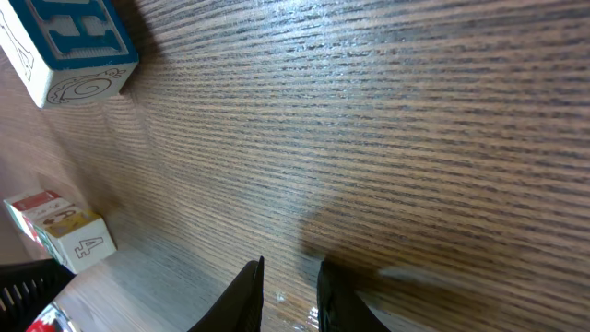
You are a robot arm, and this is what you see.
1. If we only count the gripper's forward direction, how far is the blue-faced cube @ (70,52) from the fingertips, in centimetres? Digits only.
2.8
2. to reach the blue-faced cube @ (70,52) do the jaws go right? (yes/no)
no
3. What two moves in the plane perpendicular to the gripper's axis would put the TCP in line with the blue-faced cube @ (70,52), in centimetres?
7.1 to the left and 6.5 up
